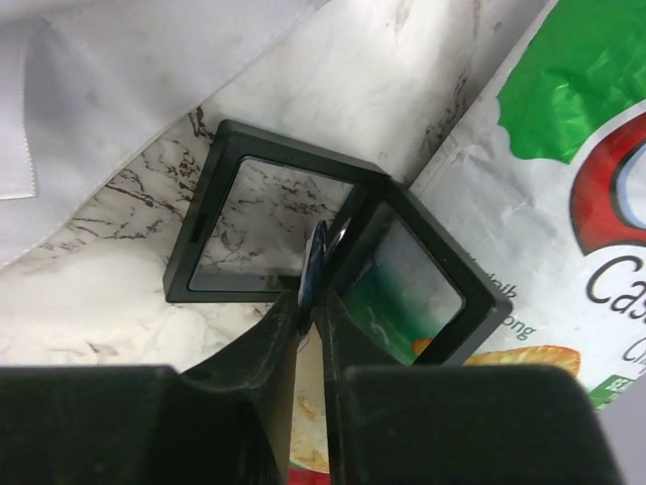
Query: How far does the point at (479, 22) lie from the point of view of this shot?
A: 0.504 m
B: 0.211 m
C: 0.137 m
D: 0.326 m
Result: C
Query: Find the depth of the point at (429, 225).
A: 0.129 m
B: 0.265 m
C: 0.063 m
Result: A
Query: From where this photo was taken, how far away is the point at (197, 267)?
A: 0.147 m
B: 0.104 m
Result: A
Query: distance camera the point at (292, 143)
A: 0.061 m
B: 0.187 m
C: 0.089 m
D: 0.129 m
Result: D
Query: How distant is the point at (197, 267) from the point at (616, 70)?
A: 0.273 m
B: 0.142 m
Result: B
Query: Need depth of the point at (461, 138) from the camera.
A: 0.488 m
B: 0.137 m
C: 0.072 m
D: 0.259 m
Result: B
